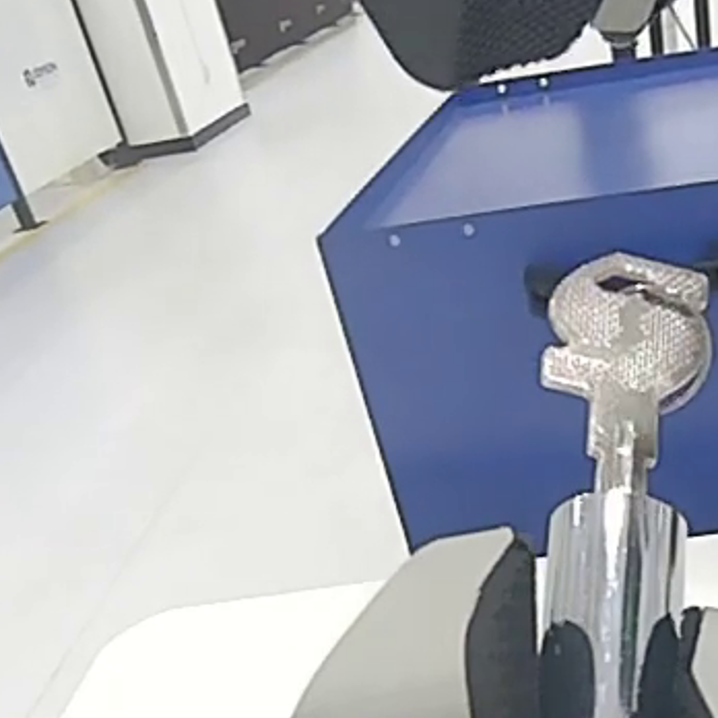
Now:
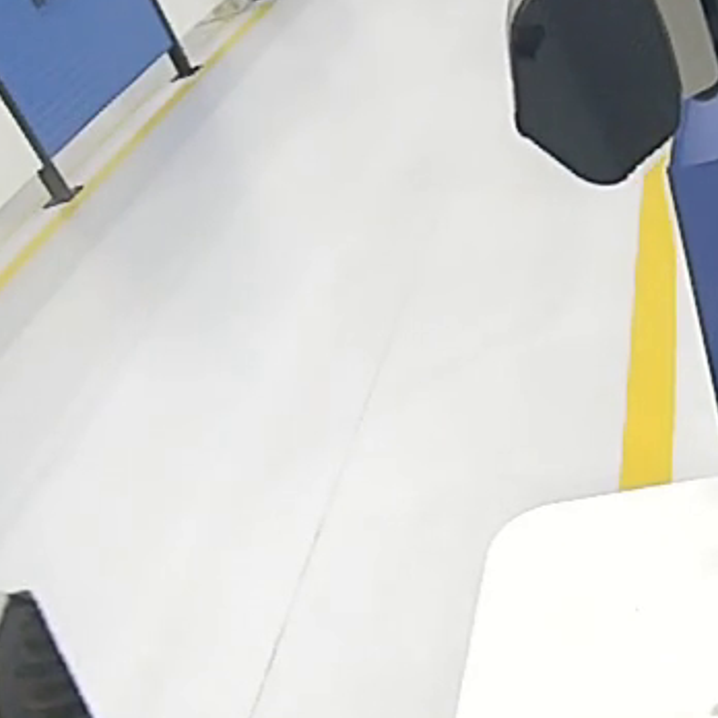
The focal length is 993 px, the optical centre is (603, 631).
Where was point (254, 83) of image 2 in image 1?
[96, 242]
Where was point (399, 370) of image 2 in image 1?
[180, 512]
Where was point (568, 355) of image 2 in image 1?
[358, 506]
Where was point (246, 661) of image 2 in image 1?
out of view
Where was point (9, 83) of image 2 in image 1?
out of view
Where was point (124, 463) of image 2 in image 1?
out of view
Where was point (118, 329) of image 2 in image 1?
out of view
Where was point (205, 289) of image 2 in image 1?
out of view
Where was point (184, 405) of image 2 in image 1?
out of view
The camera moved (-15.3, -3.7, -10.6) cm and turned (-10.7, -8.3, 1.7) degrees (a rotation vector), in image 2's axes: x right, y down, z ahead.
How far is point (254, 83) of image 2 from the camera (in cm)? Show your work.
Match in image 1: (96, 242)
Lens distortion: too large to triangulate
Depth by eye ≈ 440.0 cm
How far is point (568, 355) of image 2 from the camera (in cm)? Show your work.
Match in image 1: (358, 506)
Lens distortion: small
With the camera's turn undone = (358, 506) rotated by (10.7, 8.3, -1.7) degrees = (493, 322)
Disparity in x = 493 − 568 = -75 px
Pixels from centre = 493 − 603 = -110 px
Depth = (focal length × move right − pixels from centre × move ahead) / disparity = (993 × (-15.3) − (-110) × (-10.6)) / (-75) = (-15192.9 − 1166) / (-75) = -16358.9 / (-75) = 218.1 cm
